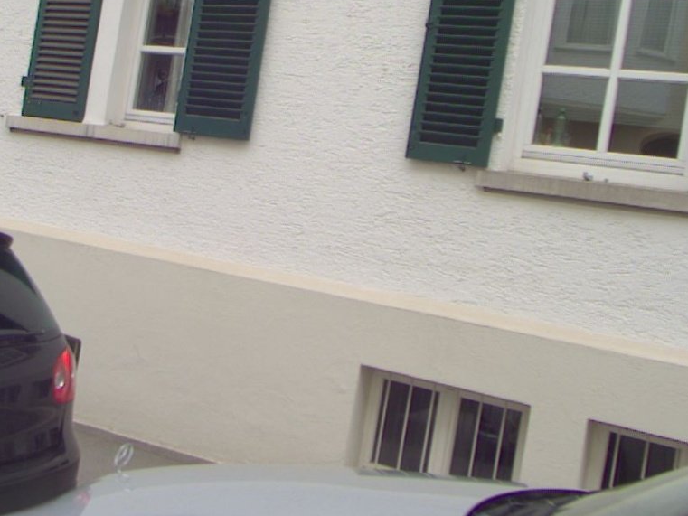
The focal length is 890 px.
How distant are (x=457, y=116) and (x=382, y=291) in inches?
42.1

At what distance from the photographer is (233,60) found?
579cm

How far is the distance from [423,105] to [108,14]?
2521mm

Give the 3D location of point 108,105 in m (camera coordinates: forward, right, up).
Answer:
(6.26, -1.71, 1.06)

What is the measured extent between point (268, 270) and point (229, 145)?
87 cm

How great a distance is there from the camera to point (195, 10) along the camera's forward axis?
5.93 metres

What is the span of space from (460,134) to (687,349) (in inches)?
62.6

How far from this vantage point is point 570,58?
215 inches

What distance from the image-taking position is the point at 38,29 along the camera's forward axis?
6.48 meters

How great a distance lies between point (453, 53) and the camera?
528 cm

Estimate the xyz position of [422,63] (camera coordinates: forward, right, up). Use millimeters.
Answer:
(5405, 451, 1112)

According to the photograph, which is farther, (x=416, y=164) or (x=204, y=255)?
(x=204, y=255)

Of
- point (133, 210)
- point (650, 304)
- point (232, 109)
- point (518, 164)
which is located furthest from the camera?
point (133, 210)

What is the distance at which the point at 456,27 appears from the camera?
530 centimetres

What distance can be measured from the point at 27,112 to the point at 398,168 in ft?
9.59

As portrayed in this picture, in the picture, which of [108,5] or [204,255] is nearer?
[204,255]

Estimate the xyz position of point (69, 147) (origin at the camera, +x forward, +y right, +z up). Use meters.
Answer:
(6.36, -2.04, 0.78)

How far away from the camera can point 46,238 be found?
20.4 feet

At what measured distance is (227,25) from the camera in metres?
5.79

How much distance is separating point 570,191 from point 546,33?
0.96m

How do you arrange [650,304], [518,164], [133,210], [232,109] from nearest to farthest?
[650,304], [518,164], [232,109], [133,210]

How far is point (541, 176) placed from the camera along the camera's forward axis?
5147mm

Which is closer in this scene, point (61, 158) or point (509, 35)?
point (509, 35)
